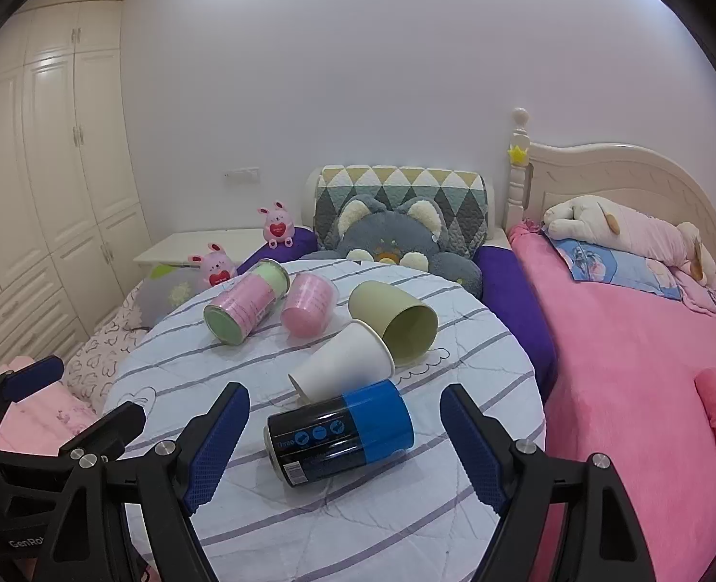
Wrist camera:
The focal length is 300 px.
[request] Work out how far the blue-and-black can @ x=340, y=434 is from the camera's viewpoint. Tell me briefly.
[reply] 7.7 in from the camera.
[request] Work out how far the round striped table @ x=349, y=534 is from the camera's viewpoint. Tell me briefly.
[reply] 6.6 in from the camera.
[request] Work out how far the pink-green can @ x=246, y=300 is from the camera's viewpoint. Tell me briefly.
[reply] 14.3 in from the camera.
